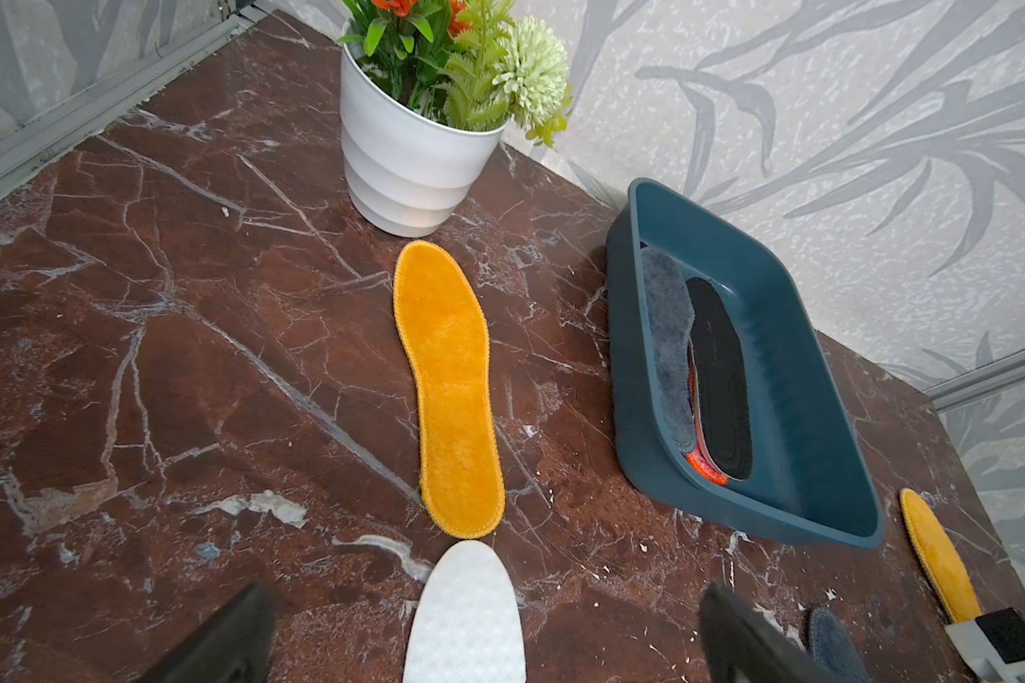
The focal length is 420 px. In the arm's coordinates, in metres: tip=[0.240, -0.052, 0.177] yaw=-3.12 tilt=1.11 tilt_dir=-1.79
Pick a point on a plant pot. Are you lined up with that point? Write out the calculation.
Plant pot: pixel (411, 163)
Where the gripper would land if it went straight down: (353, 641)
Offset right in the picture ≈ -0.022 m (measured parallel to the ground, though from here the point appears right of the landing spot)
Offset up in the picture ≈ 0.273 m
Picture right, in the arm's axes = (cos(yaw), sin(yaw)) = (cos(-3.12), sin(-3.12)) = (-1.000, -0.022)
Picture up, in the arm's axes = (-sin(yaw), cos(yaw)) = (0.022, -1.000)
Move = offset right × picture right + offset up × picture up = -0.022 × (-1.000, -0.022) + 0.273 × (0.022, -1.000) = (0.028, -0.273) m
New position = tip + move = (0.240, -0.052) + (0.028, -0.273) = (0.268, -0.325) m
Distance to move = √(0.028² + (-0.273)²) = 0.274 m
Lined up (within 0.02 m)? 0.274 ≥ 0.02, so no
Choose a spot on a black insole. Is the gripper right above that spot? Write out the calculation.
Black insole: pixel (724, 415)
Where the gripper would land if it went straight down: (353, 641)
Offset right in the picture ≈ 0.307 m
Offset up in the picture ≈ 0.175 m
Picture right, in the arm's axes = (cos(yaw), sin(yaw)) = (cos(-3.12), sin(-3.12)) = (-1.000, -0.022)
Picture up, in the arm's axes = (-sin(yaw), cos(yaw)) = (0.022, -1.000)
Move = offset right × picture right + offset up × picture up = 0.307 × (-1.000, -0.022) + 0.175 × (0.022, -1.000) = (-0.303, -0.182) m
New position = tip + move = (0.240, -0.052) + (-0.303, -0.182) = (-0.063, -0.234) m
Distance to move = √((-0.303)² + (-0.182)²) = 0.353 m
Lined up (within 0.02 m)? 0.353 ≥ 0.02, so no
